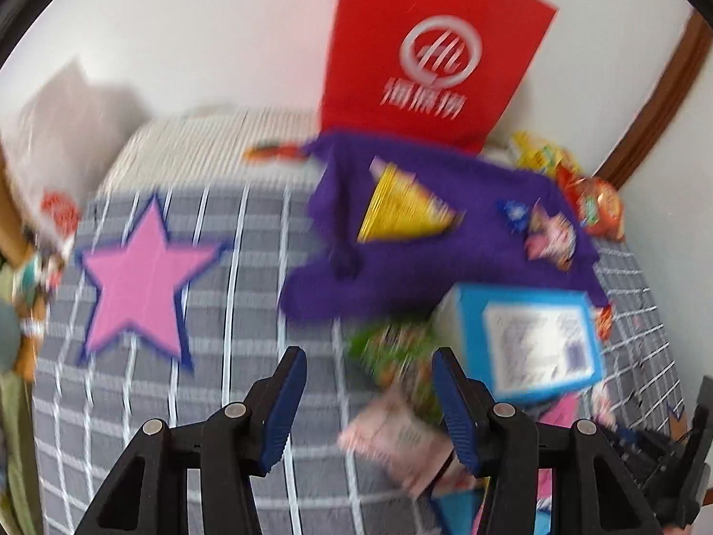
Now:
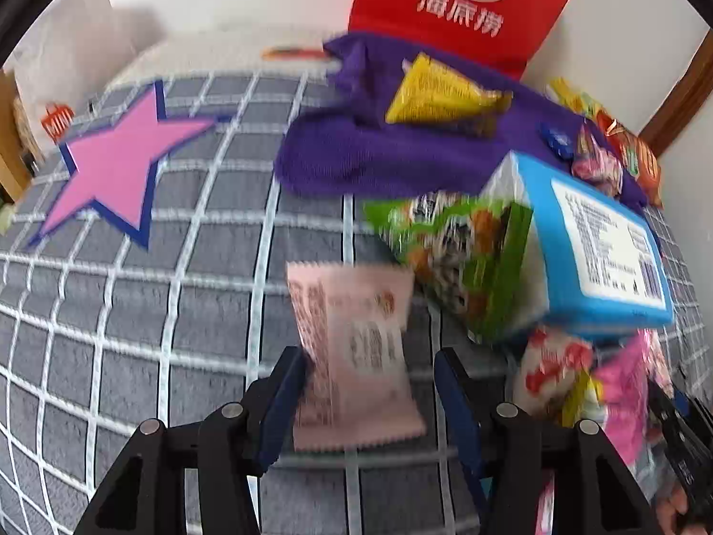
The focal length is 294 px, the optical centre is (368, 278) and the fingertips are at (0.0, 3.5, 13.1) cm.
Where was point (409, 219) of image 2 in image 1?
[380, 348]
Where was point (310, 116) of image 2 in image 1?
[301, 274]
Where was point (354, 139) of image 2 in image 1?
[338, 289]
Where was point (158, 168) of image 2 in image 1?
[182, 298]
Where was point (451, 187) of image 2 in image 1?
[412, 317]
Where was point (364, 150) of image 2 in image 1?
[344, 298]
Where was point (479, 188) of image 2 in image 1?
[431, 310]
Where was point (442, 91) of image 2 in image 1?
[405, 212]
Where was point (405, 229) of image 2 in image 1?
[378, 355]
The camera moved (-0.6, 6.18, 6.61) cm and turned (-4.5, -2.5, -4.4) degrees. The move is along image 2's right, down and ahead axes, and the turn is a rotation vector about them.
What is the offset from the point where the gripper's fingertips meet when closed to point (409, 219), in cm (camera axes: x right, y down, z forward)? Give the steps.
Match in image 1: (380, 348)
Lens distortion: small
With the camera's turn undone = (380, 348) rotated by (4.5, 2.5, 4.4) degrees = (388, 325)
Shift in y = 325 - 219 = 106 px
Pixels from centre = 325 - 278 = 47 px
Depth = (focal length · move down - pixels from centre · move ahead) / shift = (294 · 6.18 - 47 · 6.61) / 106 = (1816.92 - 310.67) / 106 = 1506.25 / 106 = 14.2 cm
Right of the camera = (x - centre x) · depth / focal length = (409 - 368) · 14.2 / 294 = 2.0 cm
Down from the camera = (y - centre y) · depth / focal length = (219 - 278) · 14.2 / 294 = -2.8 cm
Offset = (right, down, depth) - fingertips = (2.0, -2.8, 14.2) - (0.0, 3.5, 13.1) = (2.0, -6.3, 1.1) cm
Between the fingers? no
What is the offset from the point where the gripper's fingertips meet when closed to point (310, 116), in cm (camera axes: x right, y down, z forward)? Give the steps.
Match in image 1: (301, 274)
Lens distortion: too large to triangulate
Estimated depth ≈ 13.6 cm
Right of the camera ≈ -3.1 cm
Down from the camera ≈ -8.6 cm
Offset = (right, down, depth) - fingertips = (-3.1, -8.6, 13.6) - (0.0, 3.5, 13.1) = (-3.1, -12.1, 0.5) cm
Between the fingers? no
